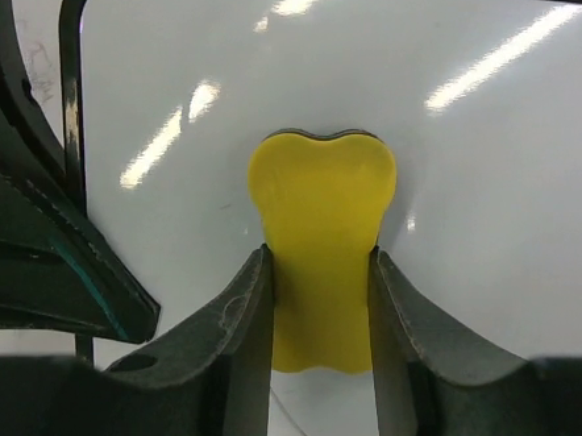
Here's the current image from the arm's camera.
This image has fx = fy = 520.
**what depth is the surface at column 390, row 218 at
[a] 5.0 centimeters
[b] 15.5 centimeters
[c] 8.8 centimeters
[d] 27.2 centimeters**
b

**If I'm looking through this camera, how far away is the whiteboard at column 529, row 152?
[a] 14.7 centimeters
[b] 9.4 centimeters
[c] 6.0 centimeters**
a

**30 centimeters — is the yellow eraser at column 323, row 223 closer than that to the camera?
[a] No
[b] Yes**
b

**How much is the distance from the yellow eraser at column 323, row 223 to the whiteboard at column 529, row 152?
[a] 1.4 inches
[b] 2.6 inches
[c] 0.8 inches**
b

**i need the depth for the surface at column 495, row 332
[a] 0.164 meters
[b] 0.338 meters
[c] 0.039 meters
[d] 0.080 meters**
a

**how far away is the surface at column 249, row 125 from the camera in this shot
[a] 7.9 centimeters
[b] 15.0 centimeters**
b

